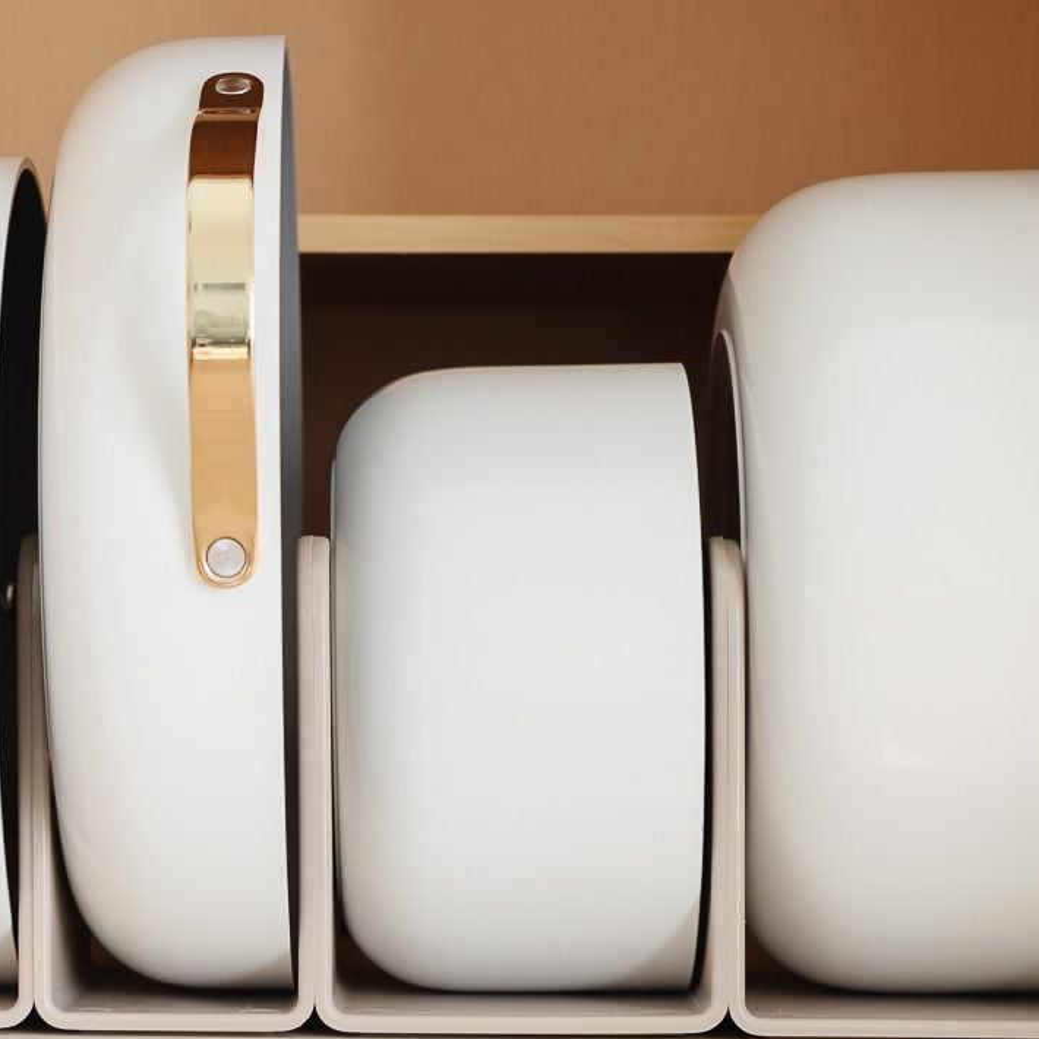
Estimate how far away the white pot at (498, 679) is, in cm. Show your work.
Edges: (521, 367), (517, 991)
True size: about 21.4 cm
Size in the image = sqrt((521 - 517)^2 + (991 - 367)^2) = 624 px
Focal length: about 1570 px
Depth = focal length * true size / size in the image = 1570 * 21.4 / 624 = 53.8 cm
